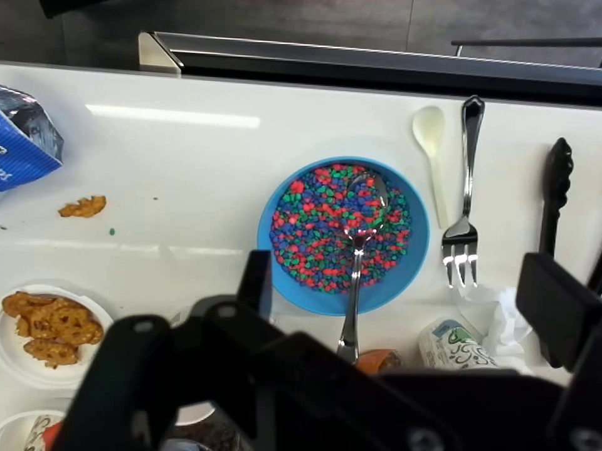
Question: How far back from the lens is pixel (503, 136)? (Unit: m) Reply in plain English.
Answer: Roughly 0.521 meters.

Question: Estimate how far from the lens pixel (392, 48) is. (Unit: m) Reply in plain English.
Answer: Pixel (392, 48) sits about 1.389 meters away.

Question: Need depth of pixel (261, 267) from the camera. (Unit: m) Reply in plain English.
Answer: Around 0.144 meters.

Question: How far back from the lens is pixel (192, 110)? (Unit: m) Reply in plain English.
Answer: 0.490 meters or so.

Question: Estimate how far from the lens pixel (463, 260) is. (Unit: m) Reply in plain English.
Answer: It's roughly 0.560 meters from the lens.

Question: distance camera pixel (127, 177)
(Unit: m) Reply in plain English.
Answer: Somewhere near 0.512 meters.

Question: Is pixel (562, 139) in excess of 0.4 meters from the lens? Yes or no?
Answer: yes

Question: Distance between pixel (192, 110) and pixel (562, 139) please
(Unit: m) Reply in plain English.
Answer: ~0.413 meters

